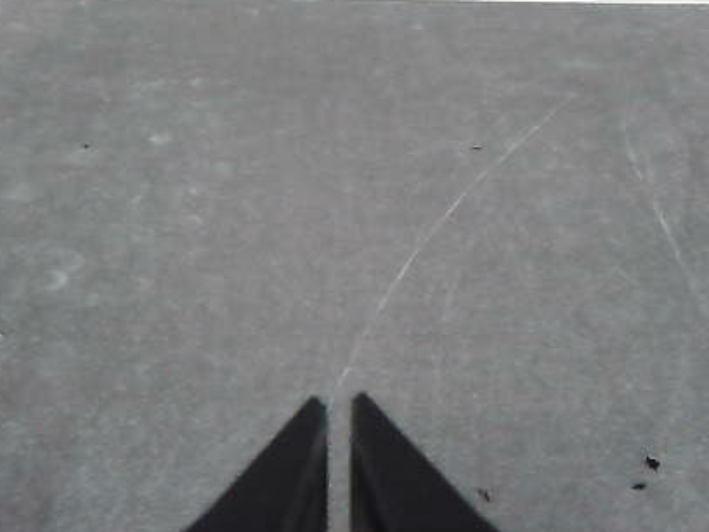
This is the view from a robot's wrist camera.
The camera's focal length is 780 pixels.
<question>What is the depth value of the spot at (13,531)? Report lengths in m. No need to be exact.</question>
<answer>The camera is 0.24 metres from the spot at (13,531).</answer>
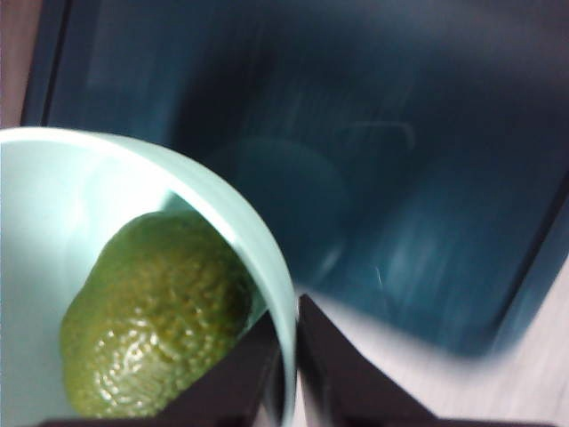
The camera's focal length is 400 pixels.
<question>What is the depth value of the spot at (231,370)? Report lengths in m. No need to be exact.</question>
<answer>The camera is 0.08 metres from the spot at (231,370).</answer>
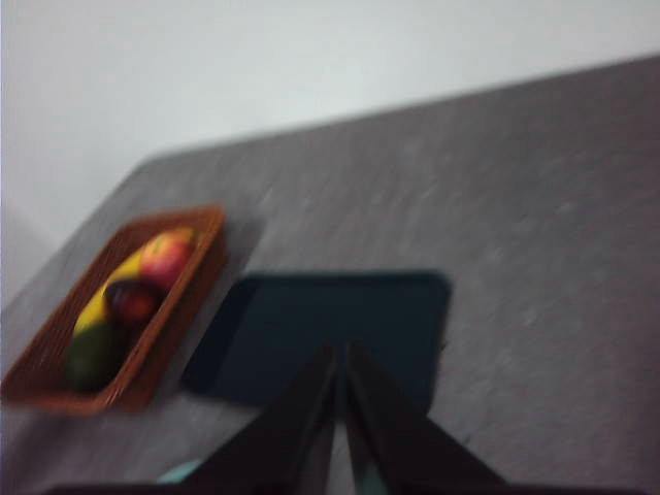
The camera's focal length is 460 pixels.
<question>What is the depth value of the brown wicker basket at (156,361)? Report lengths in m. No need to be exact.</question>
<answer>The camera is 0.50 metres from the brown wicker basket at (156,361).</answer>
